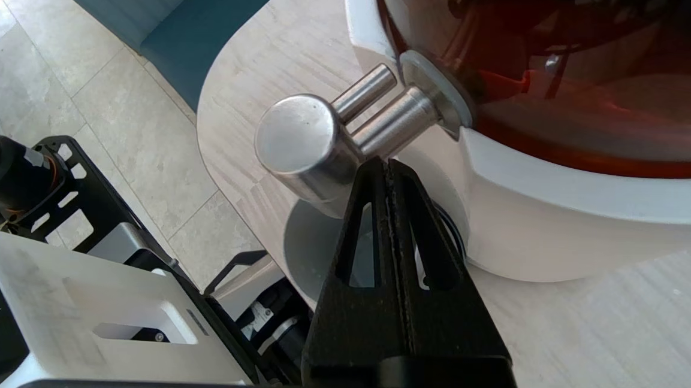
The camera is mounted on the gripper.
**Question:** Give the range difference of the spot at (235, 12) relative to the spot at (368, 92). Answer in meters.
**Answer:** roughly 0.807 meters

**Question:** How far away from the viewer does the spot at (571, 369) sit? Answer in meters.
**Answer:** roughly 0.290 meters

**Question:** Say how far the spot at (175, 102) is from the spot at (368, 92). Answer in meters.
**Answer:** roughly 1.639 meters

**Question:** How far does the spot at (13, 60) lie from the point of view of this shot? Answer in meters.
**Answer:** roughly 2.054 meters

